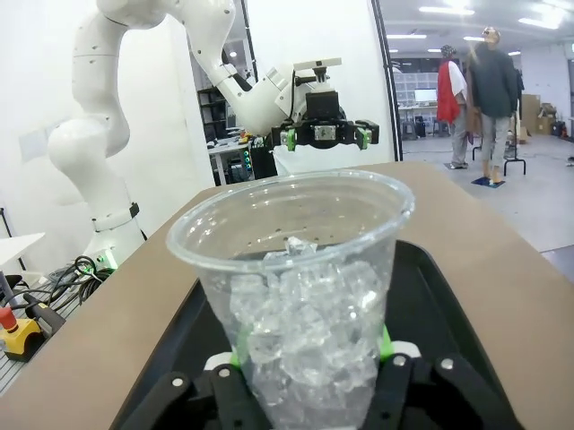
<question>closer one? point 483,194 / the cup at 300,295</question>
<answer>The cup at 300,295</answer>
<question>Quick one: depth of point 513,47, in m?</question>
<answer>4.63 m</answer>
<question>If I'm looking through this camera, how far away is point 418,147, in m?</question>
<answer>4.90 m</answer>
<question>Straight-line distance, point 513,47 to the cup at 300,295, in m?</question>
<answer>7.43 m</answer>
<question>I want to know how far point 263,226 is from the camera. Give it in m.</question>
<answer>0.13 m</answer>
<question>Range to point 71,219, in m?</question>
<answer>1.83 m</answer>
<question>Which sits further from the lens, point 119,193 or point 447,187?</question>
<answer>Point 119,193</answer>
